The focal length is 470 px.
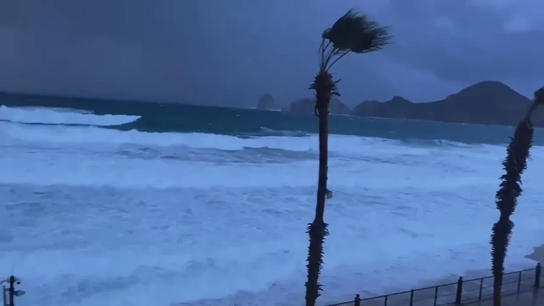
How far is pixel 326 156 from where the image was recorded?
5.54 meters

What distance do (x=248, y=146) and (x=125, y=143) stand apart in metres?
11.3

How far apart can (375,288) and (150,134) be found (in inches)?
1427

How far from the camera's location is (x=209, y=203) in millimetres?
20672

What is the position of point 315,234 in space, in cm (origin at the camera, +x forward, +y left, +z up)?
(581, -53, -100)

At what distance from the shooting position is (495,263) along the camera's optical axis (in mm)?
7766

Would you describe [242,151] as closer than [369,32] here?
No

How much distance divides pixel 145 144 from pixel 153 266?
2680 cm

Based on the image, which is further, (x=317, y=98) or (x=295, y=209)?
(x=295, y=209)

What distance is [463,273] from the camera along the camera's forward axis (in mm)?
13328

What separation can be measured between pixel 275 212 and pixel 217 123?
197 ft

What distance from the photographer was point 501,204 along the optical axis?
7414 mm

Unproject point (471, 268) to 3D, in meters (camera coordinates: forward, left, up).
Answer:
(13.81, -5.81, -3.38)

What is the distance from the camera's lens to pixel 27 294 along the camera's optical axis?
10.5 m

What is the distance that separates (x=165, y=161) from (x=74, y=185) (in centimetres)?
930

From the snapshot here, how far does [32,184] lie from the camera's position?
21.9 meters

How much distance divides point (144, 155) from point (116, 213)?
1570 cm

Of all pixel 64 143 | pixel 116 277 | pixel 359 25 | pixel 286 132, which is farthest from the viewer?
pixel 286 132

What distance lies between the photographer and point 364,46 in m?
5.12

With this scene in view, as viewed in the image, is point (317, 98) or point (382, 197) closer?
point (317, 98)

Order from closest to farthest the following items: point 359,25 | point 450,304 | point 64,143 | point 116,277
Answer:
1. point 359,25
2. point 450,304
3. point 116,277
4. point 64,143

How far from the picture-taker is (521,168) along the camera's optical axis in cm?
715

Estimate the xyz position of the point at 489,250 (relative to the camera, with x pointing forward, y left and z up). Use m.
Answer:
(15.88, -7.30, -3.25)
